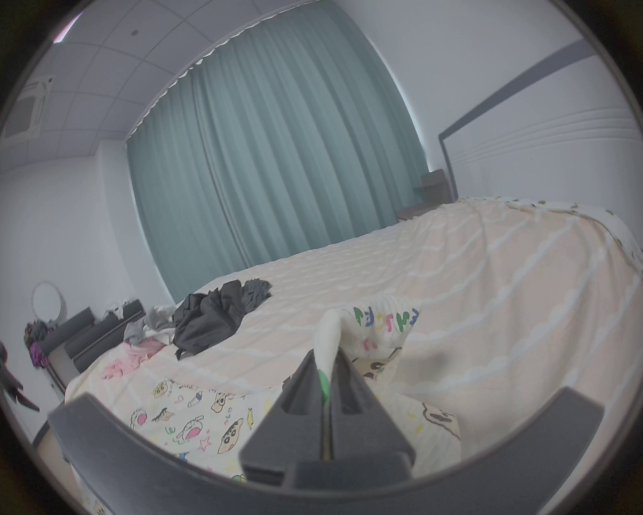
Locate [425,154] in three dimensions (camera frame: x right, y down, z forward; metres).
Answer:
(0.791, -0.785, 1.078)

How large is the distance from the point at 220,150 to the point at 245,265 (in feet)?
3.715

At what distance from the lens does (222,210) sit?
1468 millimetres

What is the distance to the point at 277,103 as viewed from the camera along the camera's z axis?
1116 millimetres

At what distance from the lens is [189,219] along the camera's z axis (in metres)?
1.567

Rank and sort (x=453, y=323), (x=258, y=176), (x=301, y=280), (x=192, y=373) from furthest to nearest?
(x=258, y=176) → (x=301, y=280) → (x=192, y=373) → (x=453, y=323)

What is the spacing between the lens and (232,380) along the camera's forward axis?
24.6cm

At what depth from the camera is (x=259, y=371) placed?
25.4 centimetres

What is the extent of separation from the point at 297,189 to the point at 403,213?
848 mm

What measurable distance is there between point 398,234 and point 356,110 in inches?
43.67

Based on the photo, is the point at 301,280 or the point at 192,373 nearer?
the point at 192,373

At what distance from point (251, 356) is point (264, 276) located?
618 mm

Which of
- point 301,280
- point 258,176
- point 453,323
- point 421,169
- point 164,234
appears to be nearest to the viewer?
point 453,323

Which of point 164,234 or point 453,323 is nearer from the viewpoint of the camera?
point 453,323

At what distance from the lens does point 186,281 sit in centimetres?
185.7

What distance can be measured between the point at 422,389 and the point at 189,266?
2.347 metres

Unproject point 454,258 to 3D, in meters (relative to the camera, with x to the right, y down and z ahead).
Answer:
(0.269, 0.001, 0.298)

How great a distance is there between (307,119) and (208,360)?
1.560 m

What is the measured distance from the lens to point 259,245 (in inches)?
60.33

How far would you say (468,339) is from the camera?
164mm

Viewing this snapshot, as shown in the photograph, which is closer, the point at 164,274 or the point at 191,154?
the point at 191,154

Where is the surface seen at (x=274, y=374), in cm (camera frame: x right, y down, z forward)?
(-7.5, 18.6, 24.2)

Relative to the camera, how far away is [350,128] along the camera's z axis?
1.141m
